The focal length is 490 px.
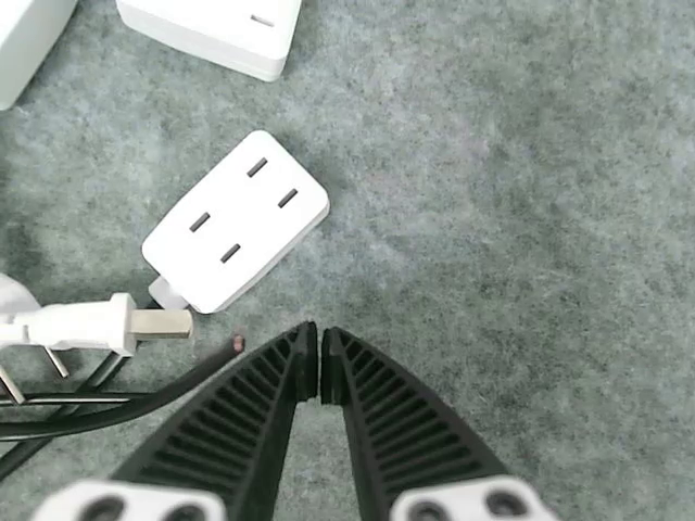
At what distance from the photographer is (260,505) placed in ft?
0.283

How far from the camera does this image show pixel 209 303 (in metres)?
0.140

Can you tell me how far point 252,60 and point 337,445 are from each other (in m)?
0.121

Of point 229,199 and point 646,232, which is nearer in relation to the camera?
point 229,199

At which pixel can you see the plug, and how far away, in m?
(92, 323), 0.133 m

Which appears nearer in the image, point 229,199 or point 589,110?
point 229,199

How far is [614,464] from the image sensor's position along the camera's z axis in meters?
0.160

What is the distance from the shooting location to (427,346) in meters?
0.159

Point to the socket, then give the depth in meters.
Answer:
(237, 220), 0.140 meters

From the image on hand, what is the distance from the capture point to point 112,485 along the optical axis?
74 mm

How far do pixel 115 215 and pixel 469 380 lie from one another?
0.404ft

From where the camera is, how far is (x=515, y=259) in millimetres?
163

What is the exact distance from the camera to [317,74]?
0.163m

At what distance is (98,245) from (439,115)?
0.383 ft

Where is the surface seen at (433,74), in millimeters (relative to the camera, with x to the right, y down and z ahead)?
(31, -61, 166)

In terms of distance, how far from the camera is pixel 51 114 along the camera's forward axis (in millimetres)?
154

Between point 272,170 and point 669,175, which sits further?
point 669,175

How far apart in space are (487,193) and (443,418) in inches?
3.63

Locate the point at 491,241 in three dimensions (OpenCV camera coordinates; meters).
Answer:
(0.049, -0.004, 0.163)
